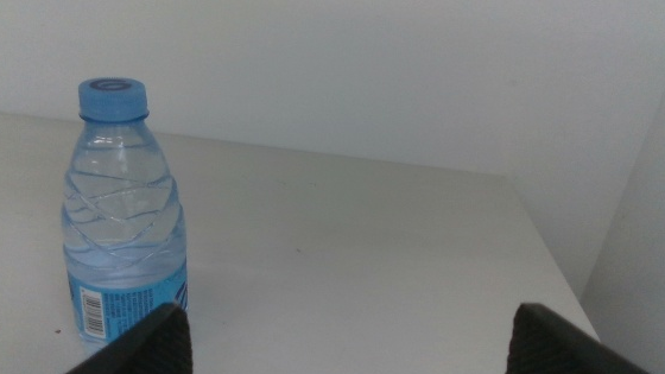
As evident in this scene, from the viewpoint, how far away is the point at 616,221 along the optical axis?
2.176ft

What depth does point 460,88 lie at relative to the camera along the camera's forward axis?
0.61 m

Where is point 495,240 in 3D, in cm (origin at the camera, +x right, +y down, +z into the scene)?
(15.5, 5.1, 51.3)

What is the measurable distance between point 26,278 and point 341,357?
22.6 cm

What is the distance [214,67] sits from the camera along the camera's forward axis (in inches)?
24.26

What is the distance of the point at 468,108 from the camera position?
2.042 ft

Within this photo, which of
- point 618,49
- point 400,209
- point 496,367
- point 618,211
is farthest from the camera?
point 618,211

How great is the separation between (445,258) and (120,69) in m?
0.43

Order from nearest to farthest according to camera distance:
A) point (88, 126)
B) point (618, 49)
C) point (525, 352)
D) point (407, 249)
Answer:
point (525, 352)
point (88, 126)
point (407, 249)
point (618, 49)

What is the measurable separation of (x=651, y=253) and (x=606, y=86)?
189mm

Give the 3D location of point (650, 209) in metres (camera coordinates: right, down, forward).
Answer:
(0.351, 0.025, 0.602)

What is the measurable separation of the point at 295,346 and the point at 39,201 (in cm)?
26.8

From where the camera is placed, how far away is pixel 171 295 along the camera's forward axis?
1.007 feet

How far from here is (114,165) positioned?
0.876ft

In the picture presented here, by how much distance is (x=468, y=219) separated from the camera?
544 millimetres

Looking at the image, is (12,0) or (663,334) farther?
(12,0)

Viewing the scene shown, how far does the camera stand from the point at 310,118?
63.8cm

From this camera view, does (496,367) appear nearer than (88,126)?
No

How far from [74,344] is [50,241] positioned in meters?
0.12

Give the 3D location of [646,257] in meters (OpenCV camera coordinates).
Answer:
(0.346, 0.077, 0.599)

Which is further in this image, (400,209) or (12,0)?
(12,0)

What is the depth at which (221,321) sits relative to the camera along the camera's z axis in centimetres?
36.4

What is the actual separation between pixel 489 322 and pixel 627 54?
14.35 inches
